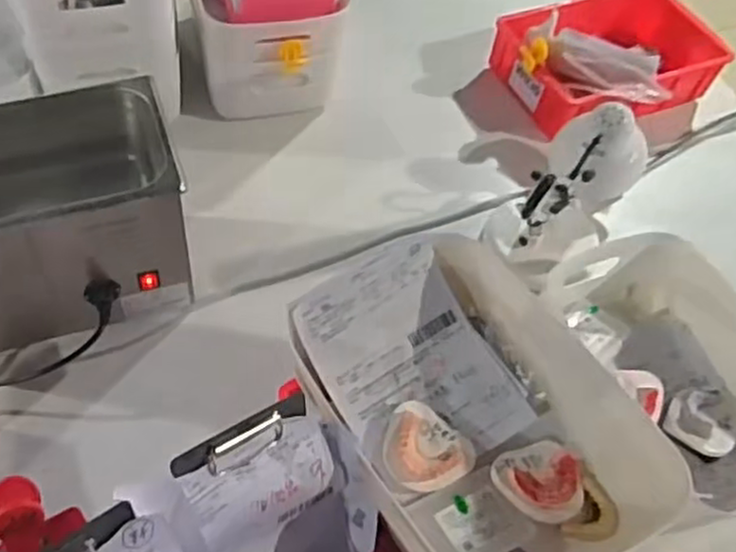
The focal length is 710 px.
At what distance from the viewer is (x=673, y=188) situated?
109.7 centimetres

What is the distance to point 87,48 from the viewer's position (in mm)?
908

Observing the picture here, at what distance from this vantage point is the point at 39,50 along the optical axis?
2.986 feet

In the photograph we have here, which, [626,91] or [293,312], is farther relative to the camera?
[626,91]

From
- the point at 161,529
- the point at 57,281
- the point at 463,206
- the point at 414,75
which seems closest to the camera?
the point at 161,529

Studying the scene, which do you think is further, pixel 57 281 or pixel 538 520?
pixel 57 281

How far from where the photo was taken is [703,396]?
0.87 meters

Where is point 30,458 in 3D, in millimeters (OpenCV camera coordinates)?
(-375, 203, 742)

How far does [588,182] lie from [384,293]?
0.45 meters

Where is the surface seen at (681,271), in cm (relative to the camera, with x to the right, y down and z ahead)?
(37.1, -0.4, 91.8)

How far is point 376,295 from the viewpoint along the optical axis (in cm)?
66.6

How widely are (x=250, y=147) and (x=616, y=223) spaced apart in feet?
1.84

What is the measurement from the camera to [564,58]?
1106mm

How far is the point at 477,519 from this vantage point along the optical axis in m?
0.63

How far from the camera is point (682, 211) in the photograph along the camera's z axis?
3.554 ft

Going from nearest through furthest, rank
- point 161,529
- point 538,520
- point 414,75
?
point 161,529 → point 538,520 → point 414,75

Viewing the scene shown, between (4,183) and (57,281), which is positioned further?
(57,281)

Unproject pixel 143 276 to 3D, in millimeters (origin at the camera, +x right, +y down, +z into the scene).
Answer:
(-260, 0, 795)

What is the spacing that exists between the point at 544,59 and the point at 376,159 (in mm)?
280

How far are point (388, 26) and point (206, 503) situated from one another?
3.238 ft

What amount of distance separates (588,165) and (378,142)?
316 millimetres

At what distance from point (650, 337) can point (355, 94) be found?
56.9 centimetres

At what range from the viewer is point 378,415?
0.67 metres
